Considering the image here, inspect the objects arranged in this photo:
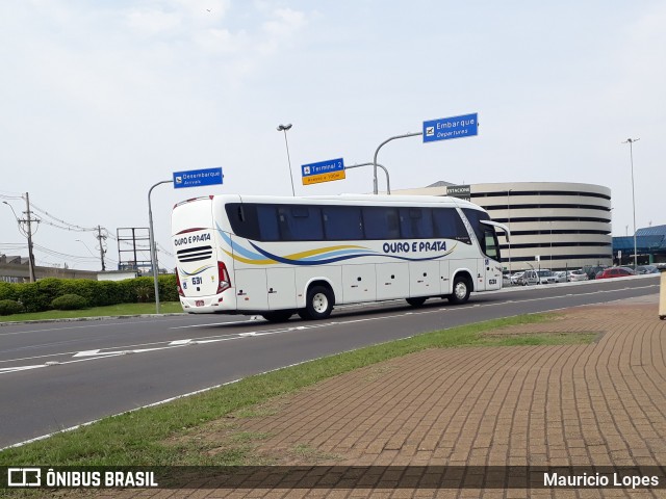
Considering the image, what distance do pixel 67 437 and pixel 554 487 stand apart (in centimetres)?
440

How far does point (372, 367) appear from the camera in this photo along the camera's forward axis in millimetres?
10211

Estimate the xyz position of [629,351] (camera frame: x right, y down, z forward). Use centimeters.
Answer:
(413, 143, 1003)

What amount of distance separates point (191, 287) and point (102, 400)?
12.0m

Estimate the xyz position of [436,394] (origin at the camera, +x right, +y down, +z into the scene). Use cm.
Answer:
(111, 155, 767)

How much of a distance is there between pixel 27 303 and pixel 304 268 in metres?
24.7

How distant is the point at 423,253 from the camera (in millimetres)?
25422

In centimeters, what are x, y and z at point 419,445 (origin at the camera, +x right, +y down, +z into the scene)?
(67, 152, 555)

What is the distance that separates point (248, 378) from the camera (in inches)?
391

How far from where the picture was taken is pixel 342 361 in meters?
11.1

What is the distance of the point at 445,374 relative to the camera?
9.05 meters

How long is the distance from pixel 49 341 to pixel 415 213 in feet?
41.9

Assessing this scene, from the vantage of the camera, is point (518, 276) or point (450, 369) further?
point (518, 276)

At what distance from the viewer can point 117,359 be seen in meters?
14.2

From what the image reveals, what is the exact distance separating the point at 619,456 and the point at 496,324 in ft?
37.9

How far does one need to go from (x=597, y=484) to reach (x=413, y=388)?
390cm

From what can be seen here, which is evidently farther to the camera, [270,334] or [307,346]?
[270,334]

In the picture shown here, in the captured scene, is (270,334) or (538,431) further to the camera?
(270,334)

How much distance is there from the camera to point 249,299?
825 inches

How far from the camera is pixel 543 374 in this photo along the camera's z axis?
8.50 m

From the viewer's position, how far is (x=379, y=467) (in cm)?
505

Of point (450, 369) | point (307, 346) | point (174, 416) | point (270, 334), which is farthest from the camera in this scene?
point (270, 334)

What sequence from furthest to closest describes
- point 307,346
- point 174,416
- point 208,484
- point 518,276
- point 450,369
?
point 518,276
point 307,346
point 450,369
point 174,416
point 208,484
